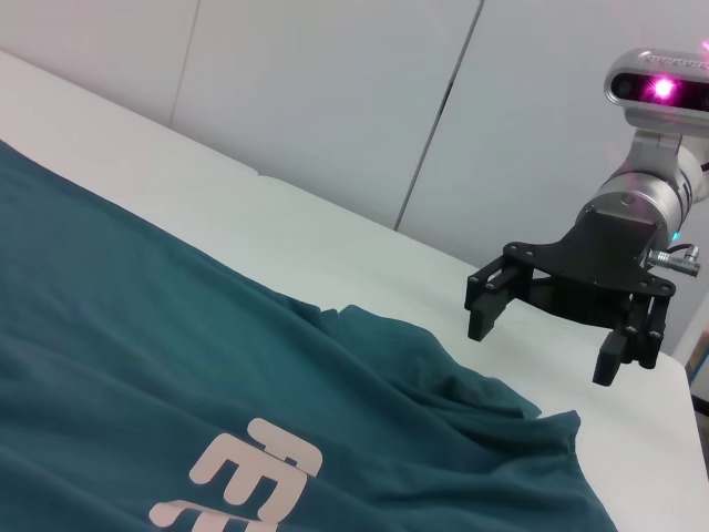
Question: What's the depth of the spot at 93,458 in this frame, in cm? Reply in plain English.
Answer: Along the camera's viewing axis, the spot at 93,458 is 32.4 cm out.

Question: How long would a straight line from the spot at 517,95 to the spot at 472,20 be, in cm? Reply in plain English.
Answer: The straight-line distance between the spot at 517,95 and the spot at 472,20 is 10.9 cm.

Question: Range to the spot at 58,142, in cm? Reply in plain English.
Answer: The range from the camera to the spot at 58,142 is 76.7 cm.

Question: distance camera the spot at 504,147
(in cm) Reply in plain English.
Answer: The spot at 504,147 appears at a camera distance of 86.3 cm.

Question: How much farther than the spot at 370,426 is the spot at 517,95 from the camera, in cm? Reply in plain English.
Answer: With the spot at 370,426 set to zero depth, the spot at 517,95 sits at 41.2 cm.

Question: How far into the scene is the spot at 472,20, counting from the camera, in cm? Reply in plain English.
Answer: The photo places the spot at 472,20 at a depth of 84.2 cm.

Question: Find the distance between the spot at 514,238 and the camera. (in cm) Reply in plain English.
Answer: The z-distance from the camera to the spot at 514,238 is 88.2 cm.

